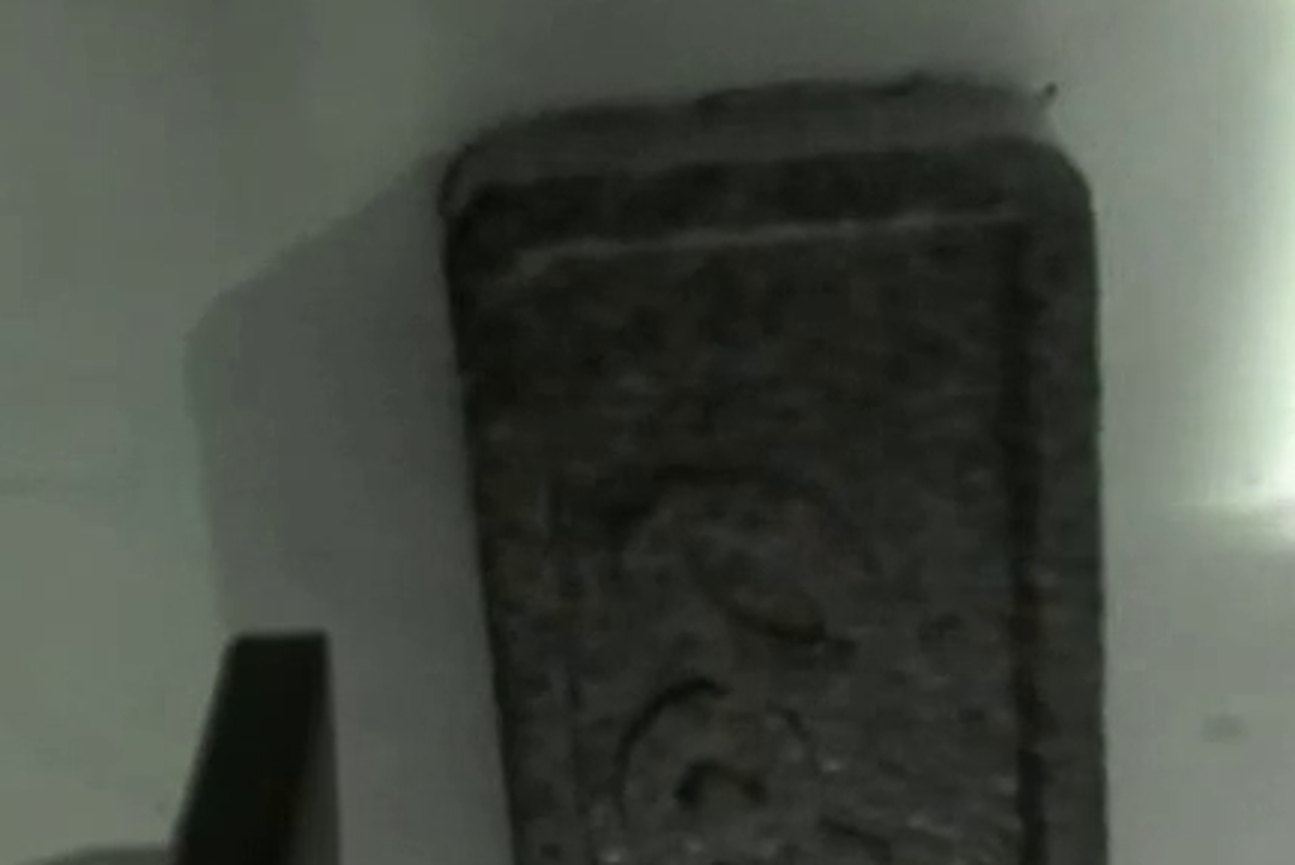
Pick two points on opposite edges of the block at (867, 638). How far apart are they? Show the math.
Physical span ≈ 4.7 cm
Opposite edges: (491, 676), (1101, 615)
Span in pixels = √((1101 - 491)² + (676 - 615)²) = 613 px
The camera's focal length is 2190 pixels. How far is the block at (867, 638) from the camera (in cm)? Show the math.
Distance from the camera = focal length × physical span / span in pixels = 2190 × 4.7 / 613 = 16.8 cm
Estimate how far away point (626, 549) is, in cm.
16.8
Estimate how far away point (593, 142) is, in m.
0.179
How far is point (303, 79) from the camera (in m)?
0.196
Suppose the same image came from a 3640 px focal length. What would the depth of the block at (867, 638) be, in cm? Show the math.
Distance from the camera = focal length × physical span / span in pixels = 3640 × 4.7 / 613 = 27.9 cm
